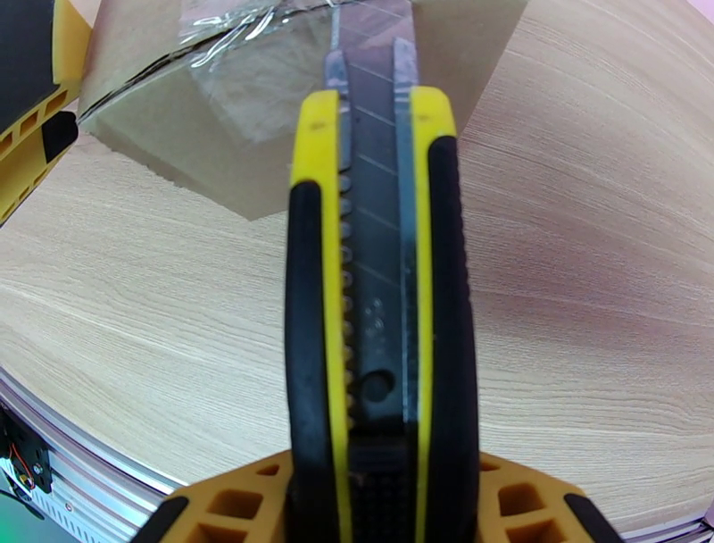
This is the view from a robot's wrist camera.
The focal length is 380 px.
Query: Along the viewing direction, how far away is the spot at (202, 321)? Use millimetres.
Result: 230 mm.
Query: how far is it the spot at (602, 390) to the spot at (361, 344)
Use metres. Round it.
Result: 0.25 m.
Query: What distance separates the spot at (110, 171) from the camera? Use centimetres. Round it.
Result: 23 cm.
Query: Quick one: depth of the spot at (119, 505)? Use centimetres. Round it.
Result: 22 cm.
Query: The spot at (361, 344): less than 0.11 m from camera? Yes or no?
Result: Yes.
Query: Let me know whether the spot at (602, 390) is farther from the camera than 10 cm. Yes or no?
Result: Yes.
